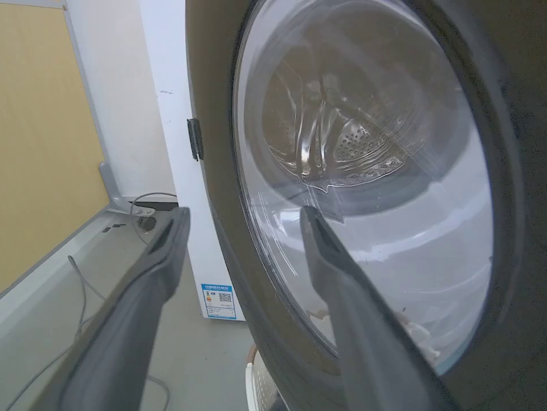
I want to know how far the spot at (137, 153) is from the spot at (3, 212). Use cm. 46.8 cm
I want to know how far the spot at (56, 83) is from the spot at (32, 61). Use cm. 8.9 cm
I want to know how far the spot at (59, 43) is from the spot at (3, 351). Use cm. 88.7 cm
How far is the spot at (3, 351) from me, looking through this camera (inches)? 23.9 in
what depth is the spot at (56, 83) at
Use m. 0.781 m
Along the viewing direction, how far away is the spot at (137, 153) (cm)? 102.6 cm
